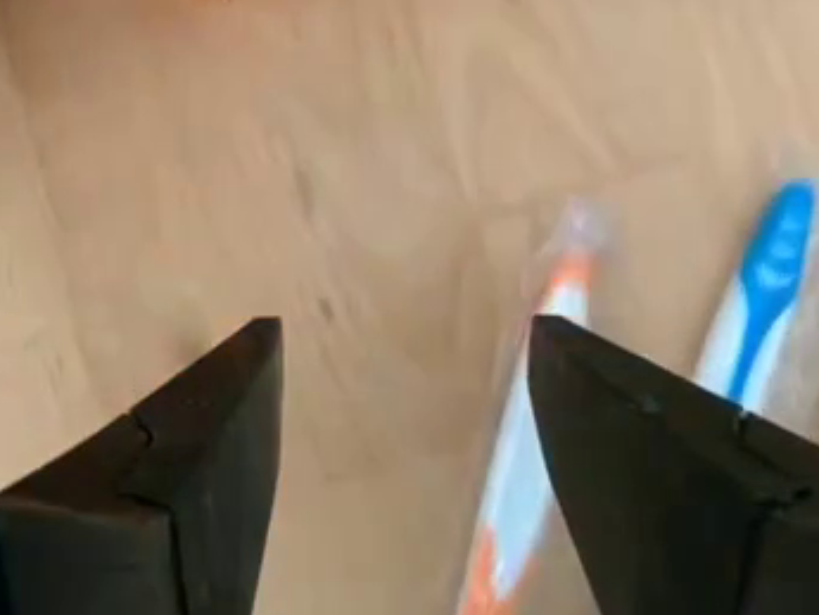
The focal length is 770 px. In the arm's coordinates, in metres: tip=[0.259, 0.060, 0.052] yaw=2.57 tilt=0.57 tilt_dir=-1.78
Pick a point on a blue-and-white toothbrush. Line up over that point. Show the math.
Blue-and-white toothbrush: pixel (739, 362)
Going straight down, the gripper lands at: (432, 344)
Offset right in the picture ≈ 0.057 m
Offset up in the picture ≈ -0.004 m
Picture right, in the arm's axes = (cos(yaw), sin(yaw)) = (cos(2.57), sin(2.57)) = (-0.841, 0.541)
Picture up, in the arm's axes = (-sin(yaw), cos(yaw)) = (-0.541, -0.841)
Move = offset right × picture right + offset up × picture up = 0.057 × (-0.841, 0.541) + (-0.004) × (-0.541, -0.841) = (-0.046, 0.034) m
Target = tip + move = (0.259, 0.060) + (-0.046, 0.034) = (0.213, 0.094) m
Distance to move = √((-0.046)² + 0.034²) = 0.057 m
Lined up already (within 0.02 m)? 0.057 ≥ 0.02, so no
